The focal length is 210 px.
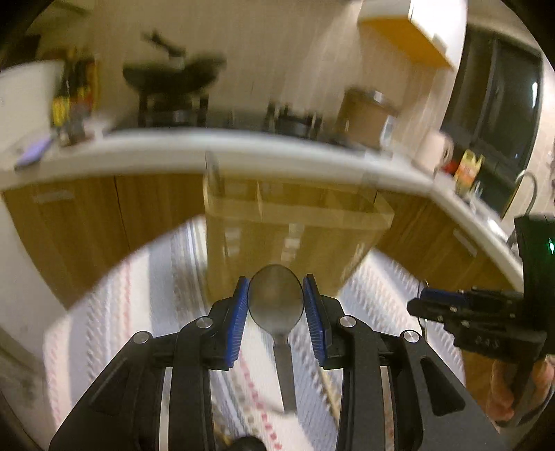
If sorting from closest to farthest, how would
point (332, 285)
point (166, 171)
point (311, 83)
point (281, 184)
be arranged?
point (281, 184) < point (332, 285) < point (166, 171) < point (311, 83)

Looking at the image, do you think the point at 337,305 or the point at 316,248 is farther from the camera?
the point at 316,248

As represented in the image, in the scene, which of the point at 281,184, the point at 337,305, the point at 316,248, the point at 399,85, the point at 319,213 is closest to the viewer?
the point at 337,305

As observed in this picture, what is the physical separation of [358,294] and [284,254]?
0.175 m

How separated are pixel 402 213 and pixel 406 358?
2.816ft

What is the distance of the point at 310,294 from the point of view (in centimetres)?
10.2

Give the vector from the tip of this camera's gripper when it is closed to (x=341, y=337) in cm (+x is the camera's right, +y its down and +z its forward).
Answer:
(2.6, 0.8, -5.7)

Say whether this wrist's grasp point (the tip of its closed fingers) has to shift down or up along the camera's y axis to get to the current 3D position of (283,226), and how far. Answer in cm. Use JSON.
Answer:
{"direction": "up", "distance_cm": 3.8}

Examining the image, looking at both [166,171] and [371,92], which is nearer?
[166,171]

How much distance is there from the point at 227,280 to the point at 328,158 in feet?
1.224

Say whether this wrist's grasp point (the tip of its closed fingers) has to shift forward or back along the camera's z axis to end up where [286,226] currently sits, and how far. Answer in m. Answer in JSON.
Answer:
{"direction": "forward", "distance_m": 0.040}

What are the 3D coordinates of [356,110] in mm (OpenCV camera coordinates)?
(319, -484, 726)

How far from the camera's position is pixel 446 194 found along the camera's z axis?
677 mm

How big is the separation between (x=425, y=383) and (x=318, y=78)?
1.128 m

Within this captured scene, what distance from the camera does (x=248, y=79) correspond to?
752 mm

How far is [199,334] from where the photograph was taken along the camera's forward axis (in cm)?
7.1

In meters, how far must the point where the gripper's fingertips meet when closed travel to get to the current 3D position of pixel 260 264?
0.072

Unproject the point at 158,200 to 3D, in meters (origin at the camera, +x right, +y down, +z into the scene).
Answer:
(-0.248, -0.061, 0.392)

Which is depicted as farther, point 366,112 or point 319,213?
point 366,112

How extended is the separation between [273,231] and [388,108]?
827 millimetres

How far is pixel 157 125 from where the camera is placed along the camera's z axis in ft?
1.306

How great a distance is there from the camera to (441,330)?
0.264 metres

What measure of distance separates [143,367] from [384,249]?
3.378 ft

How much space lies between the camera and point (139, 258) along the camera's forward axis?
0.852 feet

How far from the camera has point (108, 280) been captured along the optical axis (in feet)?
0.705

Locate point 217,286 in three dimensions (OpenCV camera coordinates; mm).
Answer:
(-66, 61, 220)

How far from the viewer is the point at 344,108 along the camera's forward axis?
77.7 cm
